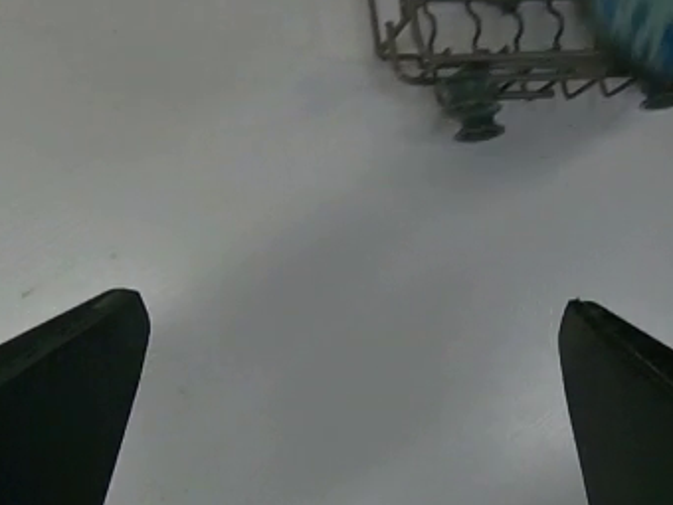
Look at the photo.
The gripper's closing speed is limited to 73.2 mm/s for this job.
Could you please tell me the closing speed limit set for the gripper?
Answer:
The gripper's closing speed limit is 73.2 mm/s.
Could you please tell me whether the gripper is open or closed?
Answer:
The gripper is open, with a wide gap between its fingers.
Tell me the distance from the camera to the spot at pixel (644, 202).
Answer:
49.1 cm.
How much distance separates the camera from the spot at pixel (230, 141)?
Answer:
43.2 cm.
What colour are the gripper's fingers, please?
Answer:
Black or very dark
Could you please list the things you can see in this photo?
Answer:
I can see two dark gripper fingers, part of a wire rack with a small foot, and part of a rounded blue patterned item, all over a pale surface.
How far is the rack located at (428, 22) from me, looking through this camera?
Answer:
46.8 cm.
